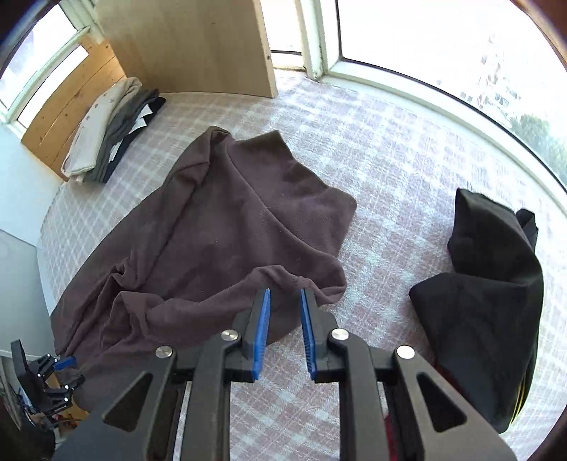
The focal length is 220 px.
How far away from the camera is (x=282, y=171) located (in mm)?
238

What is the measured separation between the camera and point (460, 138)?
0.724 ft

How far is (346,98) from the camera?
27.0cm

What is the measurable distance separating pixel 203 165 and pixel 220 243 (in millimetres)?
102

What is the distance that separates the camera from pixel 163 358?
2.42 inches

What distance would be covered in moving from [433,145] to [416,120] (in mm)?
48

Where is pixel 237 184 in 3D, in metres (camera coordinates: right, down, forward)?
(-0.052, -0.057, 0.234)

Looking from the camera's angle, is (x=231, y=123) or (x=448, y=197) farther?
(x=231, y=123)

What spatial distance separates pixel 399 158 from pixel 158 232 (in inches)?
11.92

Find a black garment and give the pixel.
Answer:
[496,301]

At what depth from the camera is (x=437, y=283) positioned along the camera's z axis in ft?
0.530

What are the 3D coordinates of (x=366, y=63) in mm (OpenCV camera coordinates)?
(142, -299, 271)

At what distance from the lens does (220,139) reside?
0.836 ft

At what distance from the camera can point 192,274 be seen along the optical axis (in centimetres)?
22.0

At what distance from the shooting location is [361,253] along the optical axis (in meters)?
0.201

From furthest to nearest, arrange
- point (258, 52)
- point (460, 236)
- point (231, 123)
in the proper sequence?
point (231, 123) > point (258, 52) > point (460, 236)

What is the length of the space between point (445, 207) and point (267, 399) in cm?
28.0

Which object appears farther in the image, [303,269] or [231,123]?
[231,123]
